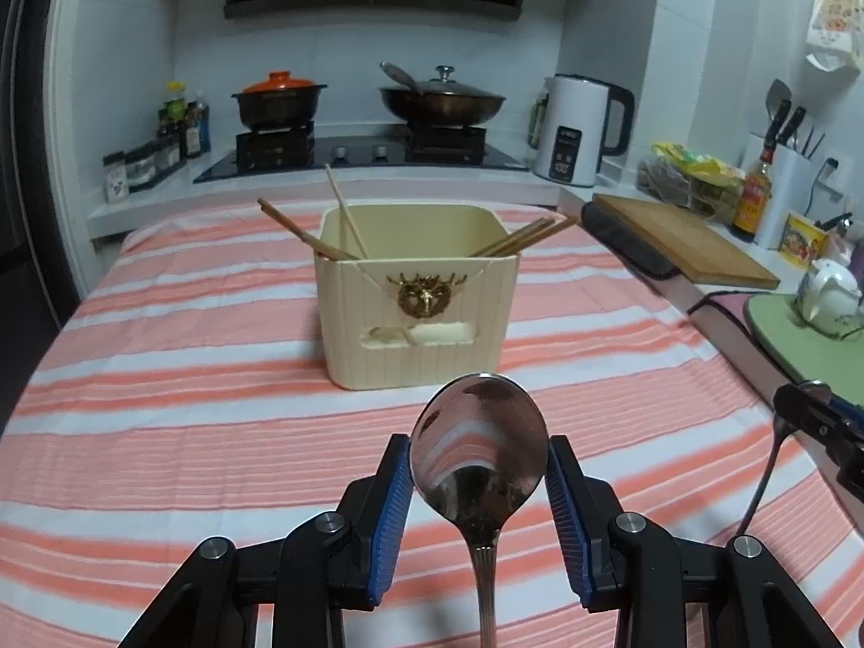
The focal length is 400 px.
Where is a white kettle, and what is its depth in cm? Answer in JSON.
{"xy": [572, 147], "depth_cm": 74.1}
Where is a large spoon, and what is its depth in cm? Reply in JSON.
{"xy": [486, 481], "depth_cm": 10.6}
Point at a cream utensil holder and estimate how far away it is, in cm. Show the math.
Pixel: (417, 314)
Edge pixels: (318, 296), (512, 296)
Size in the image = 512 - 318 = 194 px
Physical size ≈ 15.1 cm
Distance = focal length * physical size / size in the image = 400 * 15.1 / 194 = 31.1 cm
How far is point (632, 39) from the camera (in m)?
0.745
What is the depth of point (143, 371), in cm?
30.3
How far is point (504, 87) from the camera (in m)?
1.128
